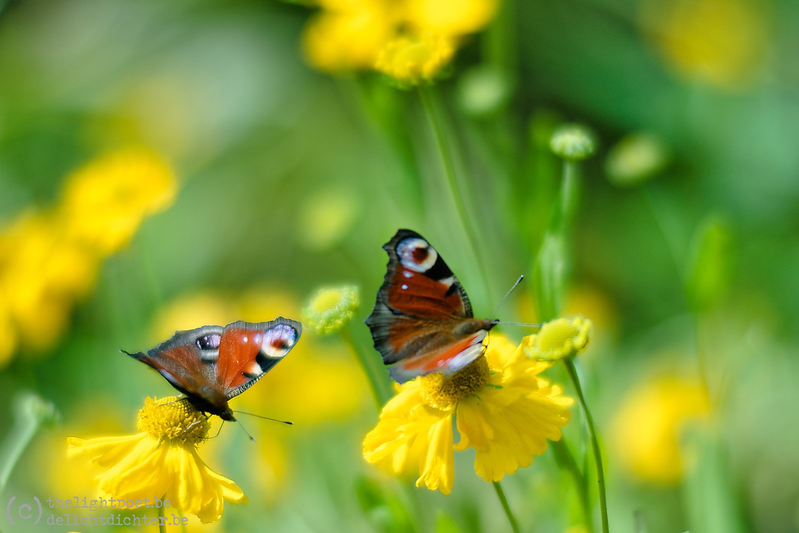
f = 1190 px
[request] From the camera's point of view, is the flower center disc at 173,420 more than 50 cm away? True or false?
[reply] false
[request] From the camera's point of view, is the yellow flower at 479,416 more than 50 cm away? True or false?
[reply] false
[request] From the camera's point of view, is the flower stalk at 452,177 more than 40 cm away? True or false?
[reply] false
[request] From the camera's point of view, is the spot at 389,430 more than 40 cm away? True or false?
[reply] false
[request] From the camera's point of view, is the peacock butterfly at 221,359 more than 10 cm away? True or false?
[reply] true
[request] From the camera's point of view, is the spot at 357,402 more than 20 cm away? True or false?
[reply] true
